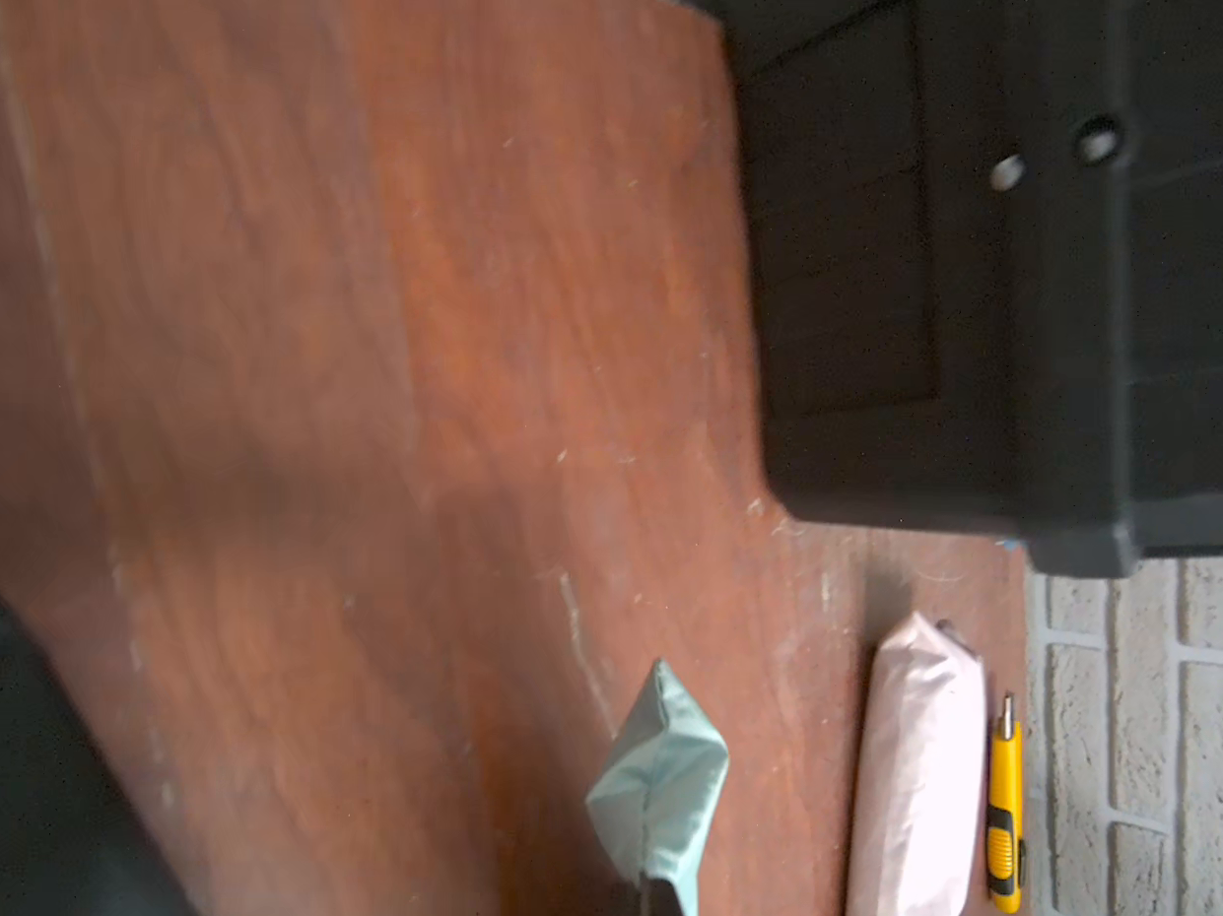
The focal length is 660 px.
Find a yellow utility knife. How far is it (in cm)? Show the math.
Location: (1008, 742)
Edges: (1004, 911), (1006, 694)
Size in the image = sqrt((1006 - 1004)^2 + (911 - 694)^2) = 217 px
Physical size: about 15.1 cm
Distance = focal length * physical size / size in the image = 660 * 15.1 / 217 = 45.9 cm
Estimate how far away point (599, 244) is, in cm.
18.7
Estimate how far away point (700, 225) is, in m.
0.219
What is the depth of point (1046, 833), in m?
0.616
